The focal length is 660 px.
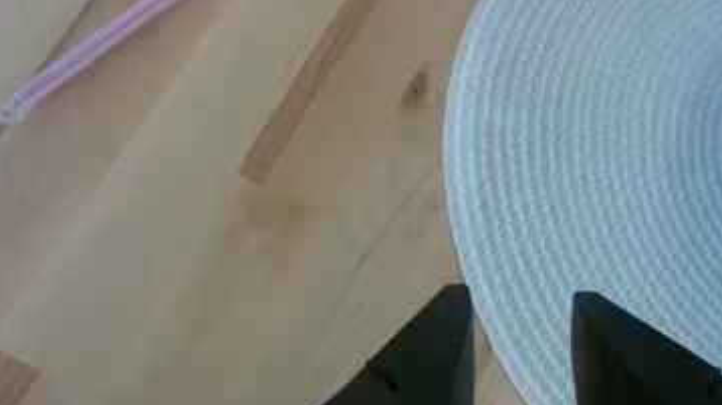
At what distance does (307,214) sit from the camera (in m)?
0.266

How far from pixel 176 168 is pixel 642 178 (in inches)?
7.53

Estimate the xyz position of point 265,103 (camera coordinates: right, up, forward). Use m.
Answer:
(-0.038, 0.041, 0.282)

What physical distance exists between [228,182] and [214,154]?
0.045 ft

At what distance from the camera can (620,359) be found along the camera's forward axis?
7.6cm

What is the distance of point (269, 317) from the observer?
0.253m

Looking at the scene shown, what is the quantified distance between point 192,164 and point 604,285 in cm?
17.1

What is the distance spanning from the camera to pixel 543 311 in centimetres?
24.7

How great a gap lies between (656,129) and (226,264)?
18.8 cm

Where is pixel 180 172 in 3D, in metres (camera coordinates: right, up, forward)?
(-0.070, 0.012, 0.274)

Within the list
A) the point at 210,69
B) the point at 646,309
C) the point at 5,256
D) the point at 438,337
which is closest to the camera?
the point at 438,337

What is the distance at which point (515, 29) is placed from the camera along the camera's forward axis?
0.945 ft

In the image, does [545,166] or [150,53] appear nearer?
[545,166]

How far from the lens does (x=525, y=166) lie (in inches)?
10.51

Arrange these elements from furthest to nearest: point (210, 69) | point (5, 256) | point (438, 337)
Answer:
point (210, 69), point (5, 256), point (438, 337)

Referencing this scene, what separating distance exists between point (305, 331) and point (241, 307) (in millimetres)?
26

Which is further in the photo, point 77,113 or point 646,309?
point 77,113

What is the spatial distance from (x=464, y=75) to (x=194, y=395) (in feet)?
0.545

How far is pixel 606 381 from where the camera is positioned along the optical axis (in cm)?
8.1

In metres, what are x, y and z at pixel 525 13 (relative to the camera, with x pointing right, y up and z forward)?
(0.075, 0.087, 0.291)

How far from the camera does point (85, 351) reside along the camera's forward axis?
0.253 meters

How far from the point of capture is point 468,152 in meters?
0.270

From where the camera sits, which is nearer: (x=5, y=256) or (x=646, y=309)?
(x=646, y=309)
